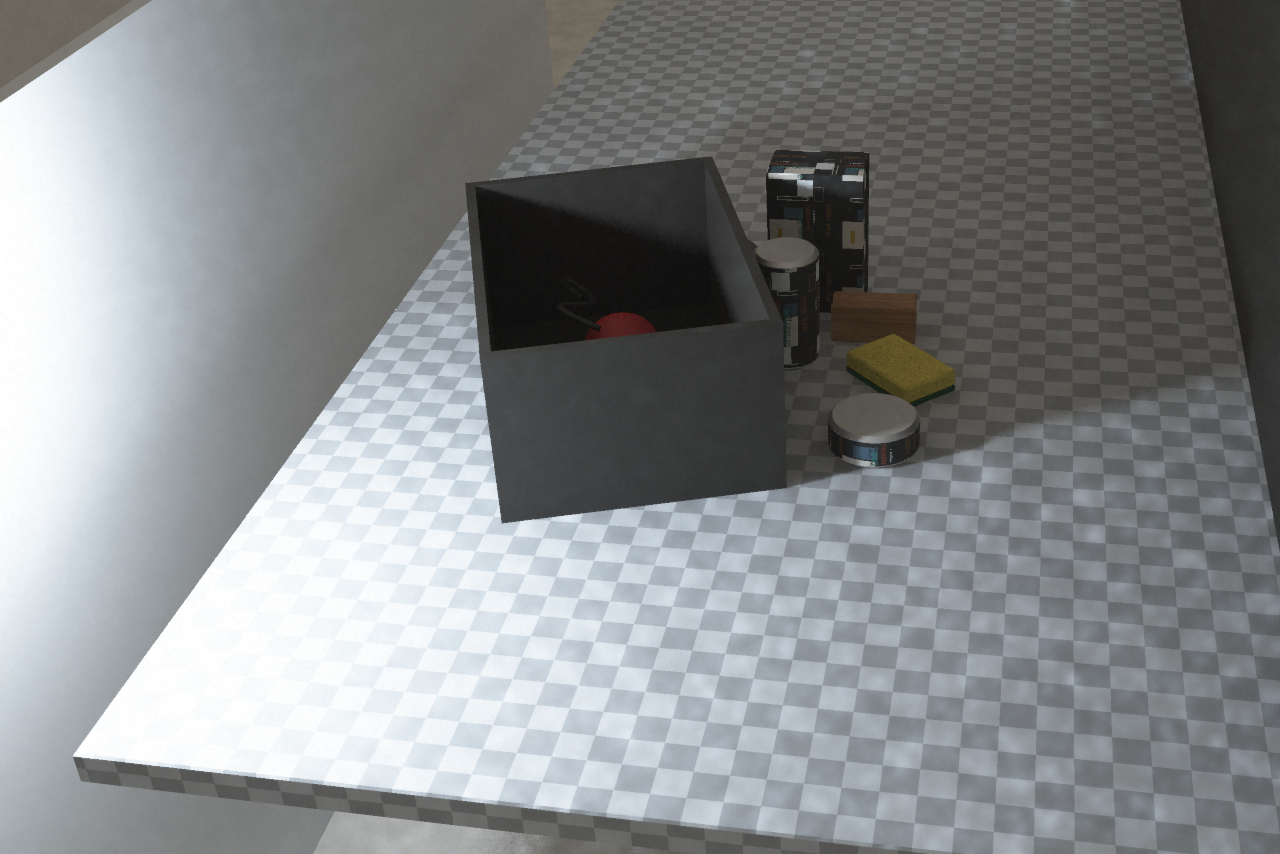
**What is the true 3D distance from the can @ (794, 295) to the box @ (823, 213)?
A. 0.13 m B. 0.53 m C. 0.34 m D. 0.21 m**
A. 0.13 m

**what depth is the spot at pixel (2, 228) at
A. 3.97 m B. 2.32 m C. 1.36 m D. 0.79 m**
C. 1.36 m

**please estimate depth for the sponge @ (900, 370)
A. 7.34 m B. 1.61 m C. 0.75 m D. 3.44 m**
B. 1.61 m

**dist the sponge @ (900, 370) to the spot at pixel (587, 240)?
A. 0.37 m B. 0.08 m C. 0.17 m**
A. 0.37 m

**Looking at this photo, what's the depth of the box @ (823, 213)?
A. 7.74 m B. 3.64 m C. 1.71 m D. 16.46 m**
C. 1.71 m

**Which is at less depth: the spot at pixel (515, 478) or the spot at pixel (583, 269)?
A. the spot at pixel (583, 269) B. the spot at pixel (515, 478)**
B. the spot at pixel (515, 478)

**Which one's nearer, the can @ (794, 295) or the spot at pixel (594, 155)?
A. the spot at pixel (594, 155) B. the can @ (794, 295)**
B. the can @ (794, 295)

